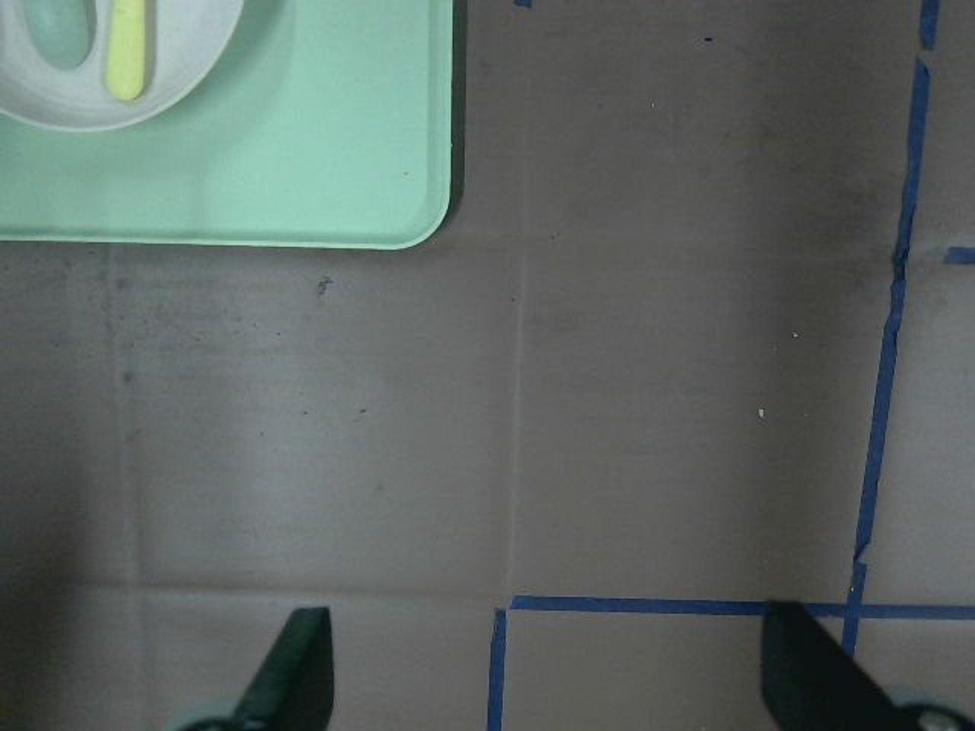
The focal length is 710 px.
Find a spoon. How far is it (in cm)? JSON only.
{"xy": [58, 23], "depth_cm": 40.2}
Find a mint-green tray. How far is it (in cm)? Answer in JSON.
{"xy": [313, 137], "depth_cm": 41.5}
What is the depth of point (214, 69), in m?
0.408
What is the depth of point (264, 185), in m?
0.420
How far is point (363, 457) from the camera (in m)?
0.452
